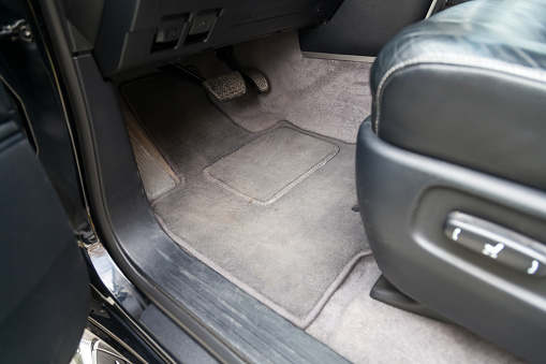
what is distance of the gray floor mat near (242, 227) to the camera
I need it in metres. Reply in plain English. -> Estimated at 0.861 m.
